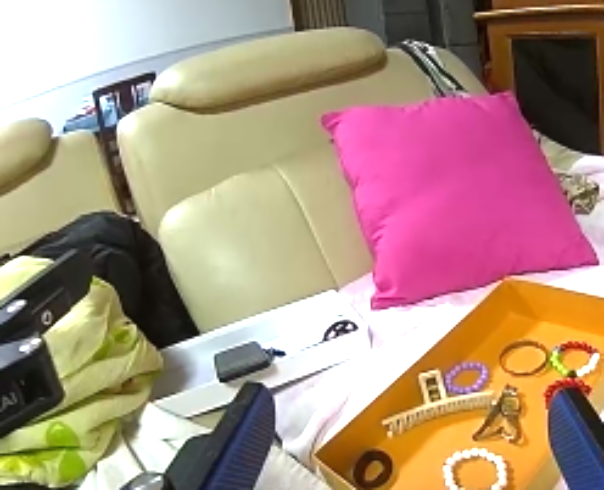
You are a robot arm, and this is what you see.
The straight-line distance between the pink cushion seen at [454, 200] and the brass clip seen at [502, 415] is 13.9 inches.
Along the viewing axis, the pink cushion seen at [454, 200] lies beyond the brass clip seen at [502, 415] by 9.7 inches.
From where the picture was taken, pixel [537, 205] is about 28.0 inches away.
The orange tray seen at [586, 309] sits 20.0 inches from the camera.
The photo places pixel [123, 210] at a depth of 38.6 inches.
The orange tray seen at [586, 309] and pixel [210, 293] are 22.2 inches apart.
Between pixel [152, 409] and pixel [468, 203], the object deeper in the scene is pixel [468, 203].
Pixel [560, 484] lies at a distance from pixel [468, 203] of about 17.7 inches.
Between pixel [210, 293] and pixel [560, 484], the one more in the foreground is pixel [560, 484].
